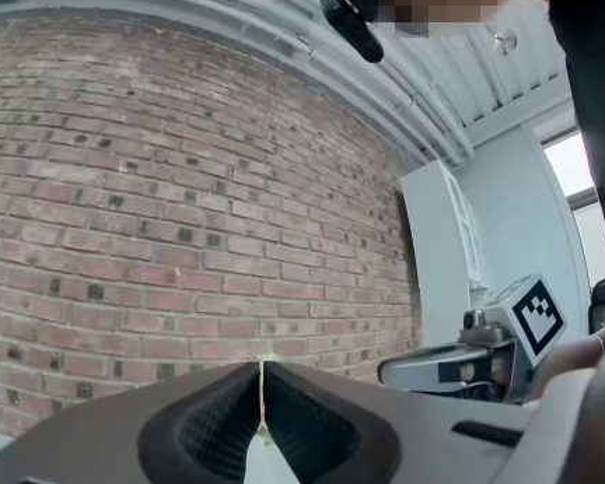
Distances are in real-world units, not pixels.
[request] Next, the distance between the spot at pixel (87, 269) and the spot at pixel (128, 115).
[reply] 50.6cm
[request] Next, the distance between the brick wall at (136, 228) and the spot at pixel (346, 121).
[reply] 133.3cm
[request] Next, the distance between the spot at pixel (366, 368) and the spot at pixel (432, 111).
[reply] 191.4cm
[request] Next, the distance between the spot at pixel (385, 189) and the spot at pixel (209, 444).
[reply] 140.4cm
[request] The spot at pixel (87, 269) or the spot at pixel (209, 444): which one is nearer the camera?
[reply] the spot at pixel (209, 444)
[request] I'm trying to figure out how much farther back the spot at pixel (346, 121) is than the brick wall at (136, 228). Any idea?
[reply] 85.5cm
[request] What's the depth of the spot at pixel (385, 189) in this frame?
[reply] 128.5cm
